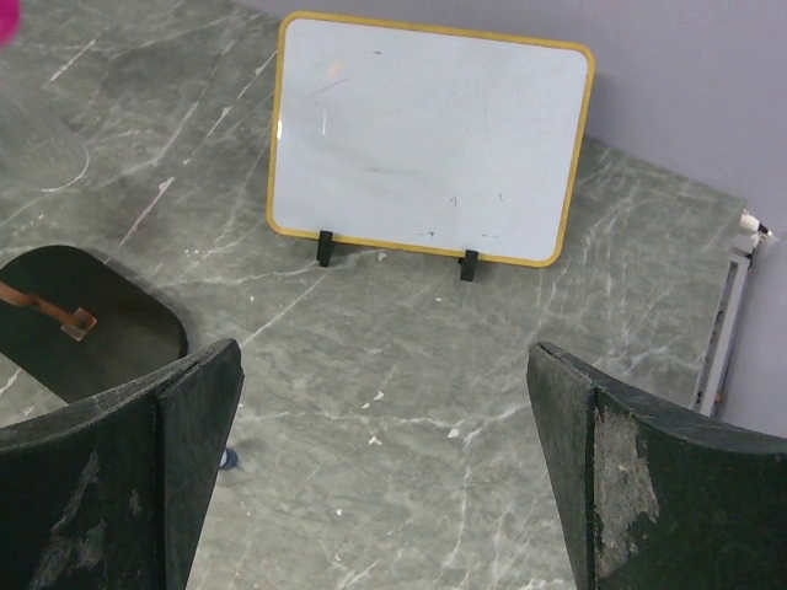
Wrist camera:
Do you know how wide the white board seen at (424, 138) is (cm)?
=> About 20.9 centimeters
